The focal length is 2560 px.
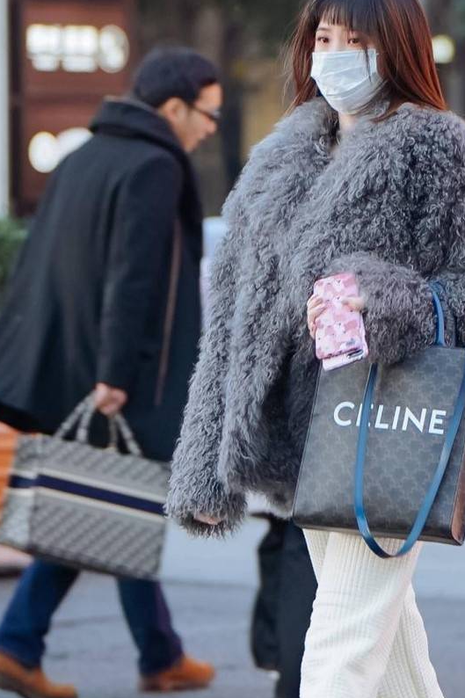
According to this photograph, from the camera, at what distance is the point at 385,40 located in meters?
4.67

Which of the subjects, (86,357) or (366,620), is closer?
(366,620)

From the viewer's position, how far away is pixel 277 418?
473cm

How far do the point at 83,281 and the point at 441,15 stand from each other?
2847cm

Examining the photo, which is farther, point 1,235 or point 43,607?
point 1,235

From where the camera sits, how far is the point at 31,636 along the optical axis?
751 cm

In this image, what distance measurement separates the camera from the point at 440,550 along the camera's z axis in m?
11.3

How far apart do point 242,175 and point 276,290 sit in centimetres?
33

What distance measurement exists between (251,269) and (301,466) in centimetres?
40

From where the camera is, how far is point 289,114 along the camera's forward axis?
4.88 m

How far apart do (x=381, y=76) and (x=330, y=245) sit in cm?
35

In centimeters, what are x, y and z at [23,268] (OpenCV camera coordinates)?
(-63, -24, 778)

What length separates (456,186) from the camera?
461 cm

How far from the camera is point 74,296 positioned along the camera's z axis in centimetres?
757

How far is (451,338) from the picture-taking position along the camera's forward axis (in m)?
4.56

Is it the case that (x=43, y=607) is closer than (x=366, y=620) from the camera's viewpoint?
No

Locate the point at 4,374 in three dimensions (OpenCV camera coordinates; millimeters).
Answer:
(-677, 77, 7629)

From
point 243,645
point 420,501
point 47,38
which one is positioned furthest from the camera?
point 47,38

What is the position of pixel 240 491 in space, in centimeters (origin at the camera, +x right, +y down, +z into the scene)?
(1, 27, 475)

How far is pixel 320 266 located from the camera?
4582 millimetres

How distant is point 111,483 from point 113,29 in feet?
31.9

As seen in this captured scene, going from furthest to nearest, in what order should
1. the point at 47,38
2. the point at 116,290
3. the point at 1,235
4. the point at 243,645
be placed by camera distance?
the point at 47,38
the point at 1,235
the point at 243,645
the point at 116,290

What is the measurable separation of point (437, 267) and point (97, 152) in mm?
3137
